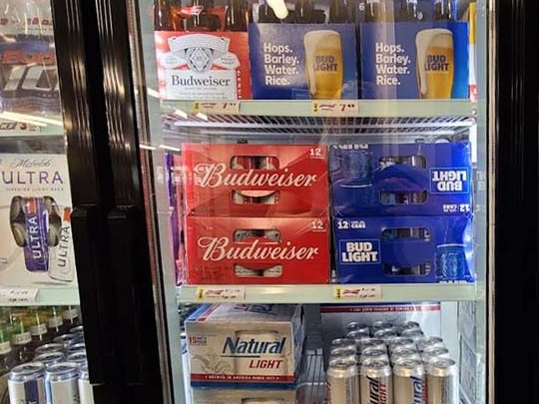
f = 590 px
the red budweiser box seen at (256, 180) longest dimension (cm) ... 26
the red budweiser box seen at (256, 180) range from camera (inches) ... 43
